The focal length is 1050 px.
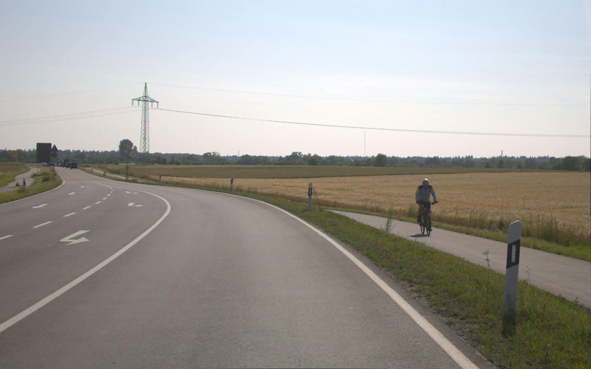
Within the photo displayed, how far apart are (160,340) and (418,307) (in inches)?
133

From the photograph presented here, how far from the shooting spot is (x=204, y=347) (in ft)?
29.7

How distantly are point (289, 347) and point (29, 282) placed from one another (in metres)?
6.30

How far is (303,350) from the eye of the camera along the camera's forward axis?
8860mm

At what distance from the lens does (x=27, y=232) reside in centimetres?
2491

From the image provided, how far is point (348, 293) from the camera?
13032 millimetres

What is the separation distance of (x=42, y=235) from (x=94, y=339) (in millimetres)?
14816

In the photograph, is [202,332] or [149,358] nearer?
[149,358]

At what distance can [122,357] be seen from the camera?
867cm

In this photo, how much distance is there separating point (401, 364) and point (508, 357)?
2.93 ft

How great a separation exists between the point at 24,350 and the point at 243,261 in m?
8.47

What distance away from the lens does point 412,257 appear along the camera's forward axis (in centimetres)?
1783

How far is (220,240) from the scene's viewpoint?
22.1m

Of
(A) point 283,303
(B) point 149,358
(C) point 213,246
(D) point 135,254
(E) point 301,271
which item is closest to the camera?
(B) point 149,358

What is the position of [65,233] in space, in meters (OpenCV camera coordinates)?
(-5.29, 1.22, 24.45)

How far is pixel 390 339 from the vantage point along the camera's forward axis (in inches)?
378

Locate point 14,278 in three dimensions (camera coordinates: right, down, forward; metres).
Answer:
(-3.91, 1.36, 14.78)

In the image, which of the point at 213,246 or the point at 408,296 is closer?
the point at 408,296

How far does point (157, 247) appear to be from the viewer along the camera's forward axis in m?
20.2

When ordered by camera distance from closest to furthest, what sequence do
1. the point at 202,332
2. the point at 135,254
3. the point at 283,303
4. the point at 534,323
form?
the point at 202,332 → the point at 534,323 → the point at 283,303 → the point at 135,254

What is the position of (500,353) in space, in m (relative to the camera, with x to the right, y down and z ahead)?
(1.70, 1.41, 8.67)

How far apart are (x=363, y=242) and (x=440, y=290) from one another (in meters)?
7.65
